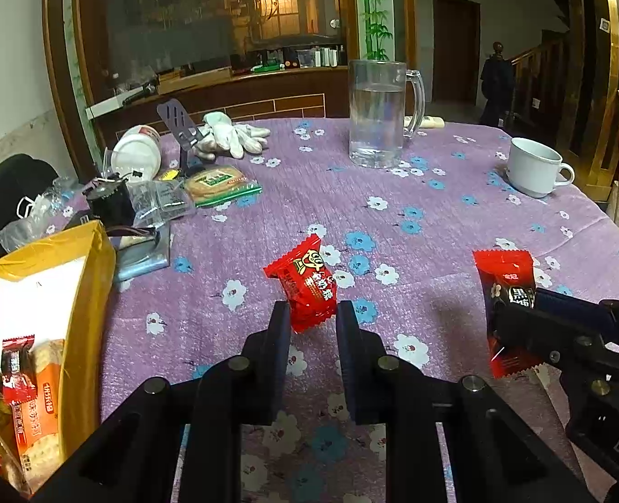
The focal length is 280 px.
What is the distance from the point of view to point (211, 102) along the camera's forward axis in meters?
0.949

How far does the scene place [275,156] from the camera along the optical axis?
0.412 m

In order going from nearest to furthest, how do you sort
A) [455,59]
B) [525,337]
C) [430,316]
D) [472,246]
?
[525,337] < [430,316] < [472,246] < [455,59]

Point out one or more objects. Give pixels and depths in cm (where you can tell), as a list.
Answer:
- yellow box (78,266)
- bright red candy packet (303,281): 12.4 cm
- tipped white tub (137,154): 34.6 cm
- cracker pack (218,181): 33.1 cm
- purple flowered tablecloth (440,221): 27.1 cm
- white cup (532,165): 27.1 cm

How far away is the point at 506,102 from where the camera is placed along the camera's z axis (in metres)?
2.122

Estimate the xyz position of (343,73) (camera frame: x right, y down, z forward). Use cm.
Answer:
(13.4, -70.2, 94.2)

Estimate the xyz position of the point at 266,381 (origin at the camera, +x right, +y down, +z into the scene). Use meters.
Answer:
(-0.013, 0.038, 0.076)

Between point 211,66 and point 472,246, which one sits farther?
point 211,66

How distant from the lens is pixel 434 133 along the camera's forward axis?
0.462 m

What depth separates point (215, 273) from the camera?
9.01 inches

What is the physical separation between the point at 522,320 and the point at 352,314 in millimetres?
74

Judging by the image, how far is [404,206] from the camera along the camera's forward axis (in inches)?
11.61

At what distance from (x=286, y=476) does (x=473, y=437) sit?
0.109 m

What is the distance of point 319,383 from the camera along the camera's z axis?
0.155m

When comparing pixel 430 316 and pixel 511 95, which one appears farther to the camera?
pixel 511 95

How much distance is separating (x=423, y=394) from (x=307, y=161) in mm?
367

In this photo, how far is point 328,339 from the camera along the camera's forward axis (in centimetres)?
17.8

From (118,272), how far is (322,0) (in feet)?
4.240
